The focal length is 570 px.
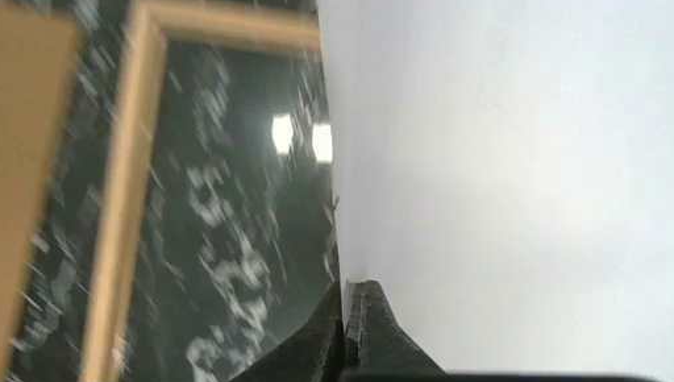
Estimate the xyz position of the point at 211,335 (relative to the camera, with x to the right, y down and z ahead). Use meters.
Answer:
(-0.097, 0.112, 0.446)

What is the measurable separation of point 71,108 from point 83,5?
0.256ft

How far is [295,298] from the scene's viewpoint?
44.1 cm

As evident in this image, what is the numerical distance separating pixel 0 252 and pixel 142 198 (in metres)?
0.118

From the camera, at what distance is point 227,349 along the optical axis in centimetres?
44.4

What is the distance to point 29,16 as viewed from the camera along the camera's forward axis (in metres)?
0.457

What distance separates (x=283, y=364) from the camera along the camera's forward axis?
0.088 metres

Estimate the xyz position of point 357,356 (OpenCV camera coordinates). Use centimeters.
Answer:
(0.3, 2.7, 9.2)

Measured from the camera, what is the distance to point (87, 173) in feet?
1.488

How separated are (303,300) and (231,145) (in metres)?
0.131

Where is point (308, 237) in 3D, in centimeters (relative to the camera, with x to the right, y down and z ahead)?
(-2.1, 3.6, 44.1)

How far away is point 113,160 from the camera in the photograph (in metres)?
0.452

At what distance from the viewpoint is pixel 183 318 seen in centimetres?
44.7

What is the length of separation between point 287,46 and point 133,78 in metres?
0.114

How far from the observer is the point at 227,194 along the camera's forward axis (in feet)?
1.464

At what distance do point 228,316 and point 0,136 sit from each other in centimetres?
22.1

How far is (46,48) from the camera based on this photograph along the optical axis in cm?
45.5

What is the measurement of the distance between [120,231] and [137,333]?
8.3 cm
